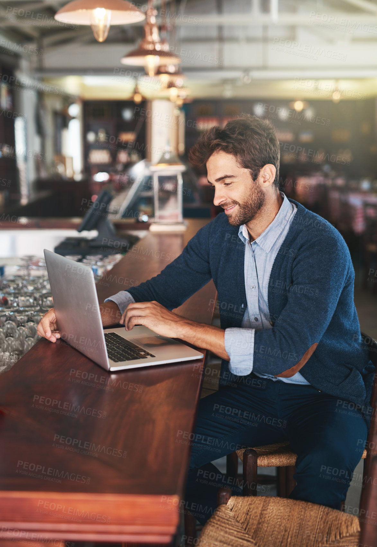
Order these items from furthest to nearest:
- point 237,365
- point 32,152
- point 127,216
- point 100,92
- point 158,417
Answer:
point 100,92
point 32,152
point 127,216
point 237,365
point 158,417

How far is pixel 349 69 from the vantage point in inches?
444

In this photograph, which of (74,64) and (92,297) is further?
(74,64)

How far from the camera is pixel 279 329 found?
158 cm

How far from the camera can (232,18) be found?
30.5ft

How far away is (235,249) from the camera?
1959mm

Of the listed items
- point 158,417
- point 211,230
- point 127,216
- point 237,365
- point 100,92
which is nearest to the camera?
point 158,417

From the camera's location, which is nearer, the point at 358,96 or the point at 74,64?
the point at 74,64

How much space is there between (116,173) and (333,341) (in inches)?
476

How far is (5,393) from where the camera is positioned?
4.18ft

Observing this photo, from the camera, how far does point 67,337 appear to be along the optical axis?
1.61 metres

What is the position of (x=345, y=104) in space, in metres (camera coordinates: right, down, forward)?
(4.66, -5.02, 15.45)

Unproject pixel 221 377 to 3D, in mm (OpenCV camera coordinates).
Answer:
(129, 409, 2045)

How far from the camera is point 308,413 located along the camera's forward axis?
1.72 metres

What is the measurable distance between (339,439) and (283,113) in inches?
596

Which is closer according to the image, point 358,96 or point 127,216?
point 127,216

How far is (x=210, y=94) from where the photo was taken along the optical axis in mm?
15312

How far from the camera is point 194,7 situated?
479 inches

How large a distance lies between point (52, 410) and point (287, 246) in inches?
38.8

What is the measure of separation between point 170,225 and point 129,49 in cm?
913

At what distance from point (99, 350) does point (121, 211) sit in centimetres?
326

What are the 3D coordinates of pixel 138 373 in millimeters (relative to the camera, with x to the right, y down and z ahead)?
(-134, 269, 1398)

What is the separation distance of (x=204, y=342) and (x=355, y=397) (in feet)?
1.87
